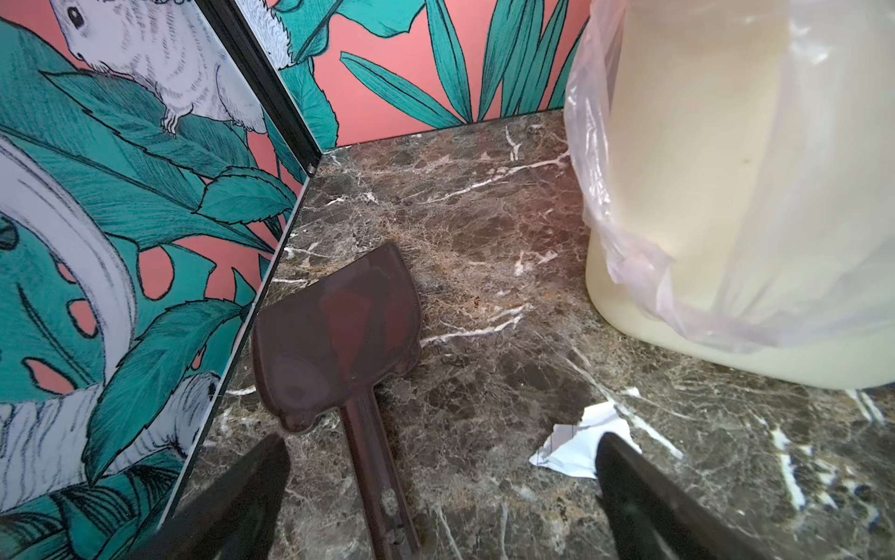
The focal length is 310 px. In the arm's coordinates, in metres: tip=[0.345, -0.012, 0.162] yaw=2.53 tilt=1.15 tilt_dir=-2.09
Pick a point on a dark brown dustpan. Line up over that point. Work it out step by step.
Dark brown dustpan: pixel (337, 335)
Spot straight below the gripper: (482, 500)
Error right in the image ≈ -0.126 m
Error up in the image ≈ 0.126 m
Image right, in the arm's axes = (cos(yaw), sin(yaw)) = (cos(2.53), sin(2.53)) = (-0.819, 0.574)
Image up, in the arm's axes = (-sin(yaw), cos(yaw)) = (-0.574, -0.819)
Move = error right × image right + error up × image up = -0.126 × (-0.819, 0.574) + 0.126 × (-0.574, -0.819) = (0.031, -0.176) m
Goal = tip + move = (0.345, -0.012) + (0.031, -0.176) = (0.376, -0.188) m
Length of the move = √(0.031² + (-0.176)²) = 0.179 m
Lined up before the move (within 0.02 m)? 0.179 ≥ 0.02, so no
